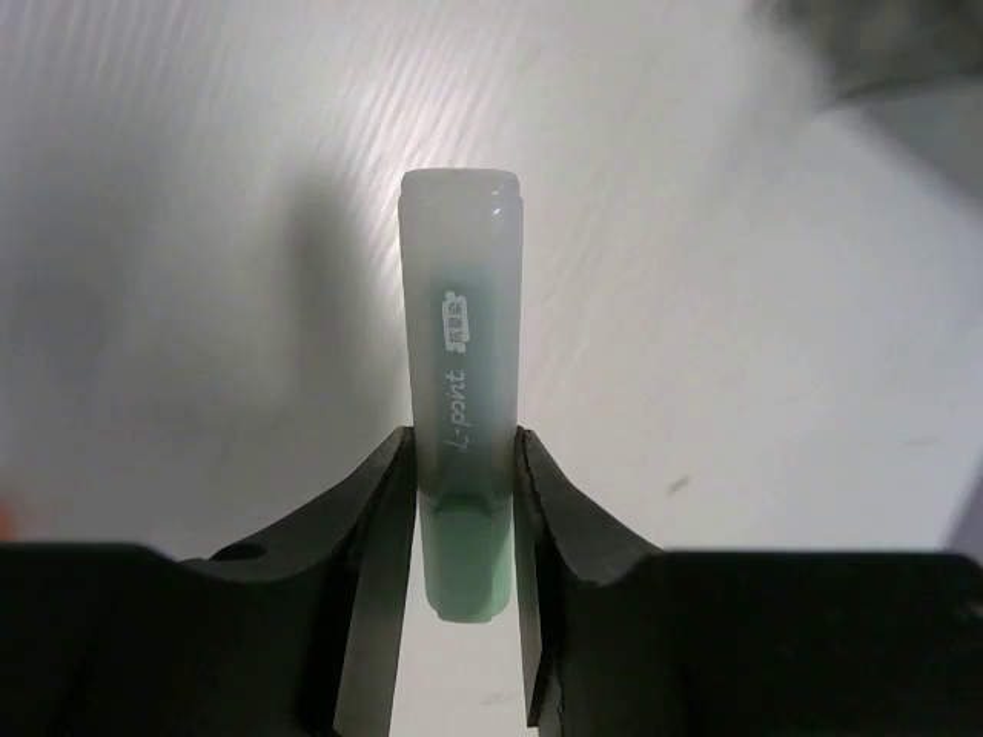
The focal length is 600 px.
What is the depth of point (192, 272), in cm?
17.9
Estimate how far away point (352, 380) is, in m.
0.206
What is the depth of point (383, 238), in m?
0.196
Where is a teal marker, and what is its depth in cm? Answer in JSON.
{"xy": [458, 214], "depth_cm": 10.8}
